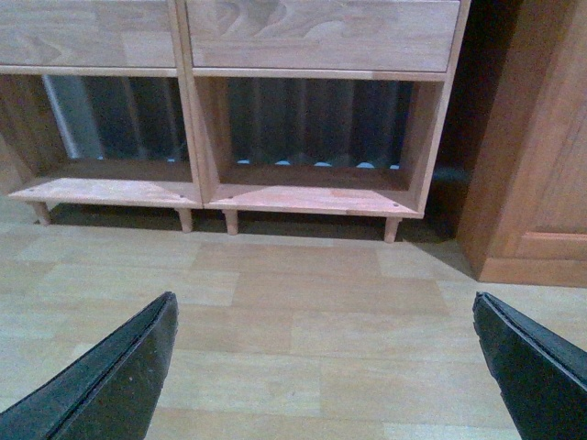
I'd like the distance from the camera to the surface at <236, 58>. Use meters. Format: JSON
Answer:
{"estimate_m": 0.799}
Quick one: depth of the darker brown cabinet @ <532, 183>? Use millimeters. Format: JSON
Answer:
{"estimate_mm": 782}
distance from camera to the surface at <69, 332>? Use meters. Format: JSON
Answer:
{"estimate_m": 0.765}
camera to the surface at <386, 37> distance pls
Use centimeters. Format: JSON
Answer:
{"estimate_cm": 74.9}
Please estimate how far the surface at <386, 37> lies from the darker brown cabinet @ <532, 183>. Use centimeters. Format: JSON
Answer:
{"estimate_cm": 44.3}
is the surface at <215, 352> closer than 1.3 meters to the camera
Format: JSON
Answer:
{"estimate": true}
